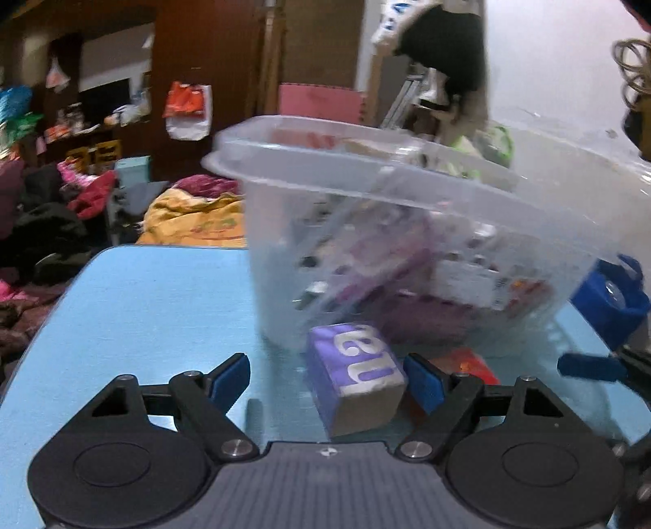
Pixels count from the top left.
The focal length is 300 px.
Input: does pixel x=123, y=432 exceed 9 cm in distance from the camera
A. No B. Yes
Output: A. No
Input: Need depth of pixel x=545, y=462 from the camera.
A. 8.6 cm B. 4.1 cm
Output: B. 4.1 cm
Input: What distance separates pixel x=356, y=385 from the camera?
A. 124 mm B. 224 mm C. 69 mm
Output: A. 124 mm
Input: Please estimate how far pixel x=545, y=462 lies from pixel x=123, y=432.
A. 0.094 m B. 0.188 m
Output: A. 0.094 m
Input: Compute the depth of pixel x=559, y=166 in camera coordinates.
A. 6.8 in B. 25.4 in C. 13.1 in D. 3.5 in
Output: B. 25.4 in
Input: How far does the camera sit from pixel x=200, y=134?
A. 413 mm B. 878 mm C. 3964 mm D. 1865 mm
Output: D. 1865 mm
